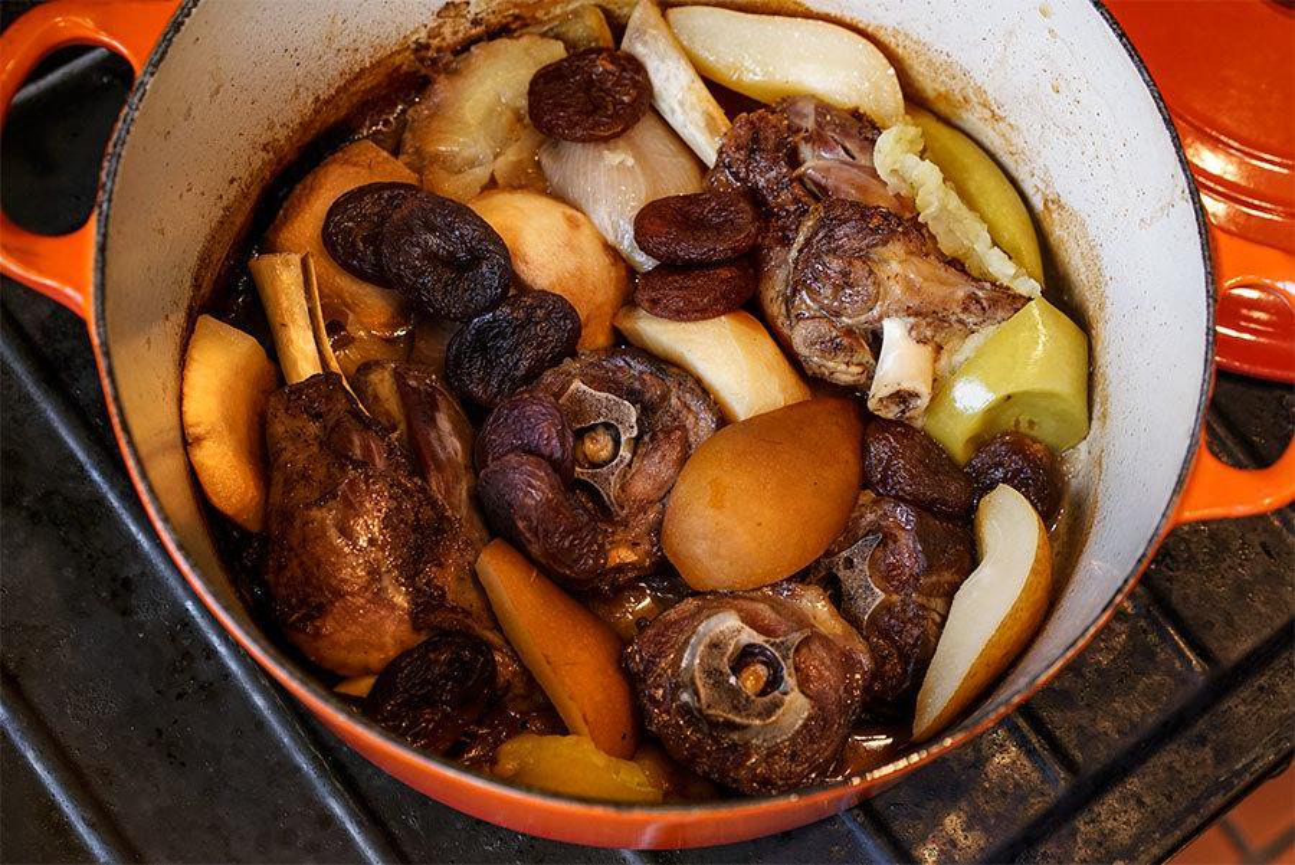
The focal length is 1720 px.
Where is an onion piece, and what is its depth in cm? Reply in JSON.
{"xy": [622, 179], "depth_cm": 48.2}
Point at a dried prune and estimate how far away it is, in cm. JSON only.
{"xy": [544, 518], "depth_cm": 42.5}
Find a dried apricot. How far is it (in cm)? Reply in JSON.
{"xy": [589, 95], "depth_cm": 48.4}
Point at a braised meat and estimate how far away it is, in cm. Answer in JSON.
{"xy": [842, 243], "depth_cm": 45.5}
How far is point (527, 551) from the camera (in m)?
0.432
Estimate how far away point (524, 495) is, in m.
0.425
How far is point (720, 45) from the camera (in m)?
0.496
